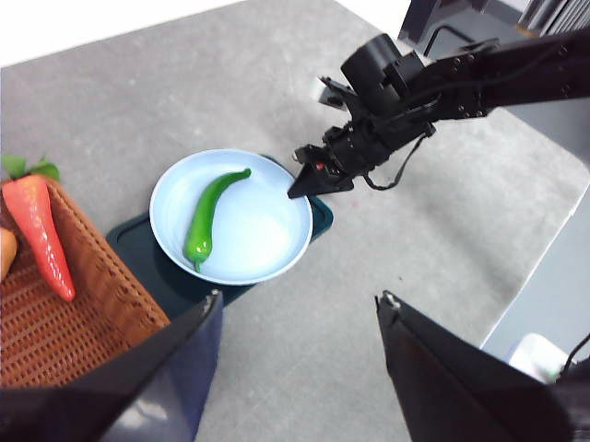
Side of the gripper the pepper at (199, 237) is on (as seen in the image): left
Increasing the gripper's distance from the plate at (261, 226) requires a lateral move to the right.
